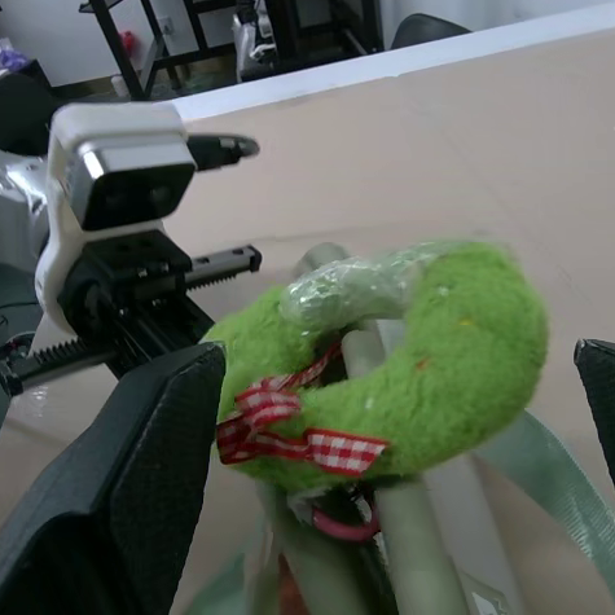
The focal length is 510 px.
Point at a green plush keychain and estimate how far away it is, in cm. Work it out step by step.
Position in the image: (460, 376)
Edges: (358, 260), (401, 474)
Size in pixels = sqrt((401 - 358)^2 + (474 - 260)^2) = 218 px
Actual size ≈ 4.3 cm
Depth = focal length * actual size / size in pixels = 510 * 4.3 / 218 = 10.1 cm
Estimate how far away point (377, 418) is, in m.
0.099
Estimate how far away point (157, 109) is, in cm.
18.7
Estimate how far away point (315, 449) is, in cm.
10.1
